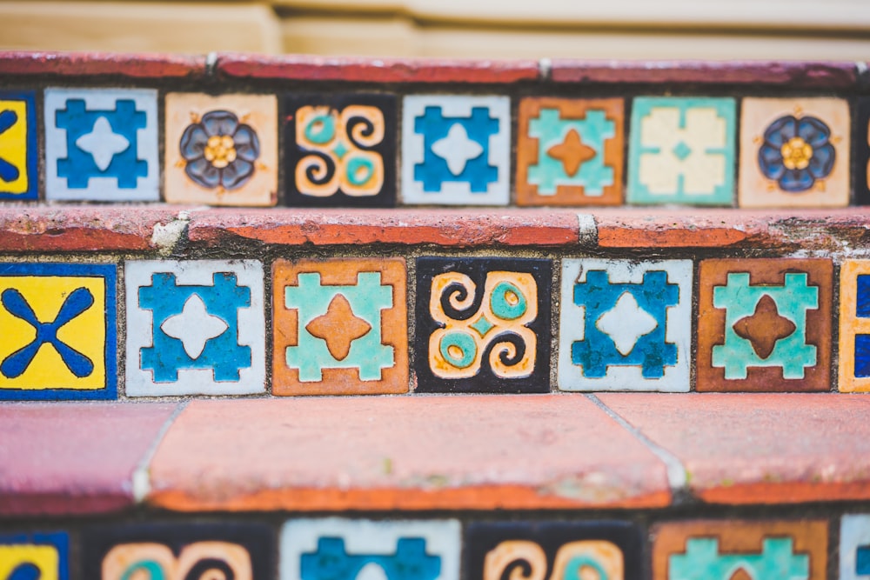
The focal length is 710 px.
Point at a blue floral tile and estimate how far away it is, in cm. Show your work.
Position in the image: (102, 144)
Opposite edges: (45, 98), (159, 194)
Size in the image = sqrt((159 - 45)^2 + (194 - 98)^2) = 149 px
Real size: about 19.5 cm
Depth = focal length * real size / size in the image = 710 * 19.5 / 149 = 92.9 cm
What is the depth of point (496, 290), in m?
0.848
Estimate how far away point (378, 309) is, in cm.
84.3
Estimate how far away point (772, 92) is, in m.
0.980
